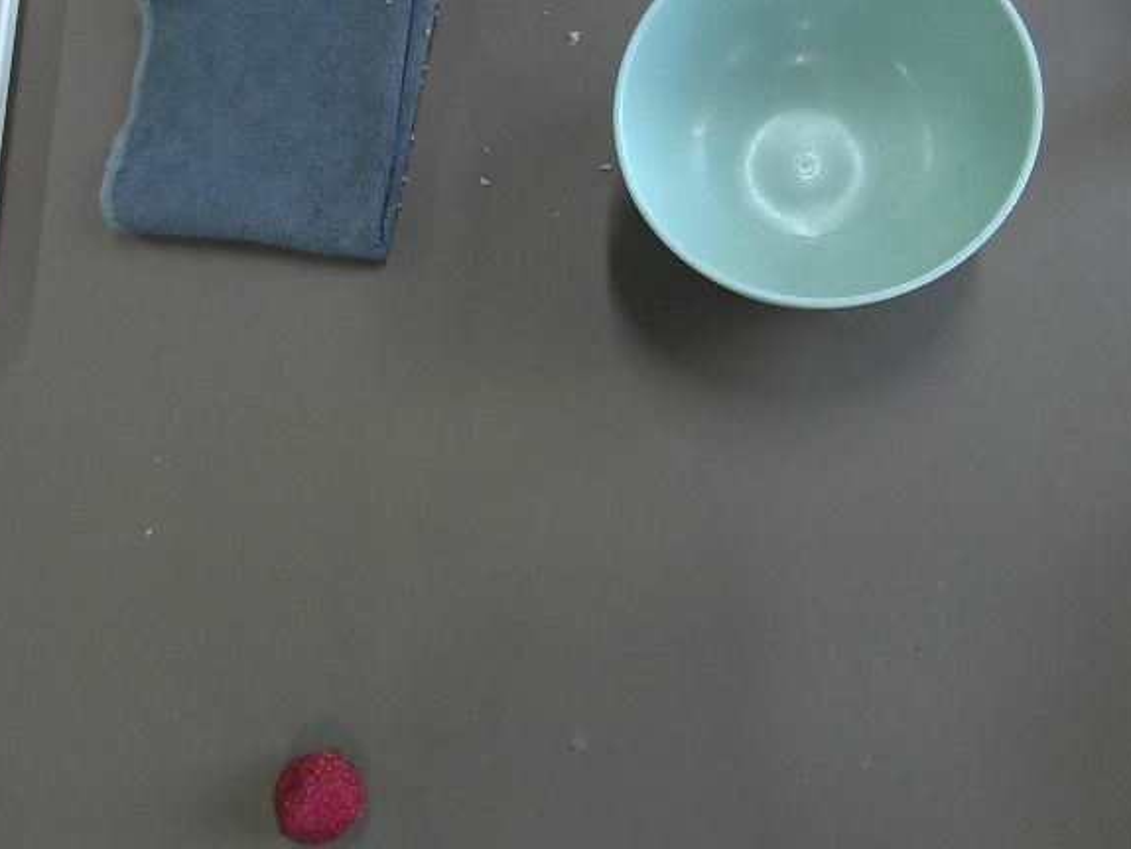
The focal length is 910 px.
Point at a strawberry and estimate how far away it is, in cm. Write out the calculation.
Location: (320, 794)
Opposite edges: (274, 807), (363, 788)
Apparent size = √((363 − 274)² + (807 − 788)²) = 91 px
True size ≈ 3.0 cm
Depth = focal length × true size ÷ apparent size = 910 × 3.0 ÷ 91 = 30.0 cm
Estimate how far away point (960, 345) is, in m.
0.33
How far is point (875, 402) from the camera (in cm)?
33.3
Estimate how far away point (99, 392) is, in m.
0.38
